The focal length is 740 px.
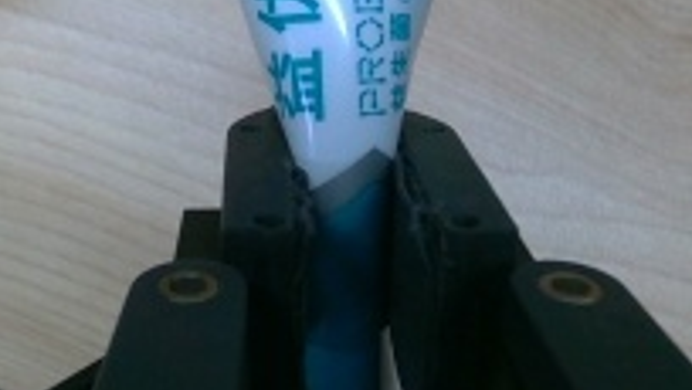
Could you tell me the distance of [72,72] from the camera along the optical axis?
197 millimetres

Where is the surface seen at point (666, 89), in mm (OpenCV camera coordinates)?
(84, -28, 202)

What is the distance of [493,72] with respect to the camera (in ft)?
0.657

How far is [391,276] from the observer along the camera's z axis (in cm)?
9.4

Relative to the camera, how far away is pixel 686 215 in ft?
0.656

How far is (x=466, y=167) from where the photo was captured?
89 millimetres

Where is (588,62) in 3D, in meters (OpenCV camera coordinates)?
(0.064, -0.036, 0.201)

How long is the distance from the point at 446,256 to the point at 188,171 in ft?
0.431

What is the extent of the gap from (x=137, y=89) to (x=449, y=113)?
8.5 centimetres

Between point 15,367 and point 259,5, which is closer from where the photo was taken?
point 259,5

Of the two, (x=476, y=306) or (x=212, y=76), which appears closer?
(x=476, y=306)

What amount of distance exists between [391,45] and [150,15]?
0.133 m

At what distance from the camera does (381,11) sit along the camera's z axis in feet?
0.268

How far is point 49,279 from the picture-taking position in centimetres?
19.3

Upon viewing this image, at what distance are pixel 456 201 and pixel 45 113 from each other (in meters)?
0.150

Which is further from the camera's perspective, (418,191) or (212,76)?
(212,76)

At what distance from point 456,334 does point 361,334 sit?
0.018 meters

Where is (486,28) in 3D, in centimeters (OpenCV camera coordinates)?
(3.8, -4.5, 20.1)

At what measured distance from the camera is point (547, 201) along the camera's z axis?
199 mm

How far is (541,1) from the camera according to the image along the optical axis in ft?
0.662
